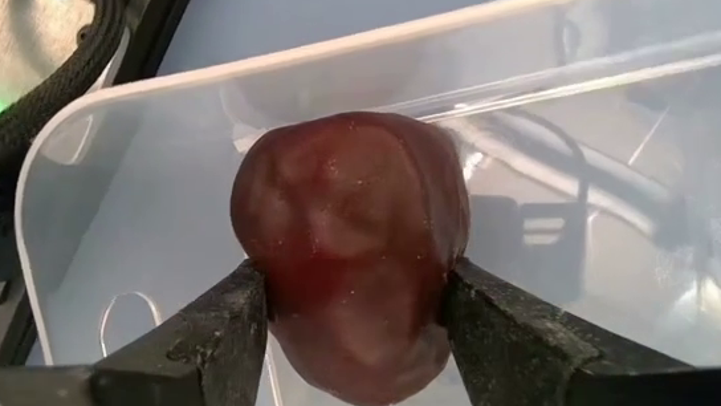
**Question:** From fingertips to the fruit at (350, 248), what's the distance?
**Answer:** ~1.1 in

